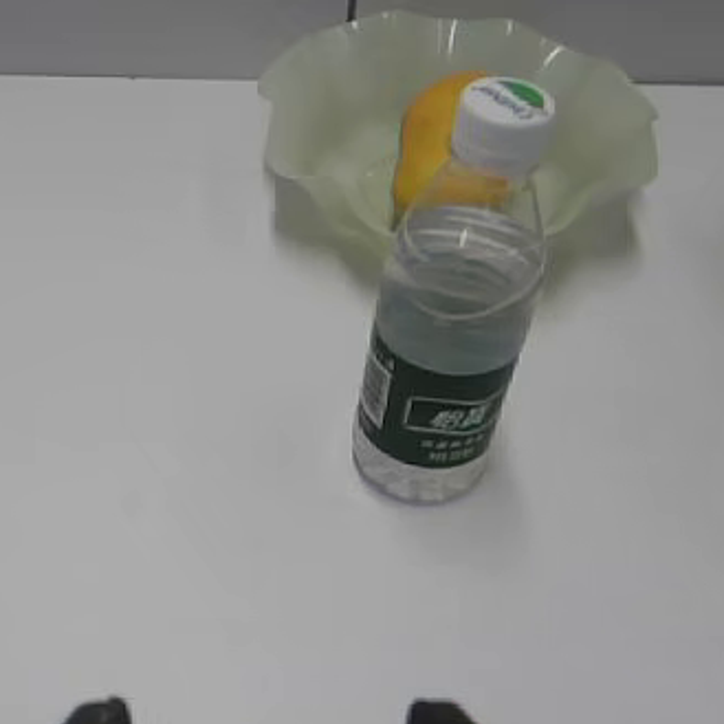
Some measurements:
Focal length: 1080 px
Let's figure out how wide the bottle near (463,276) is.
Roughly 2.1 in.
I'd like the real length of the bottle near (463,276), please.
Roughly 6.6 in.
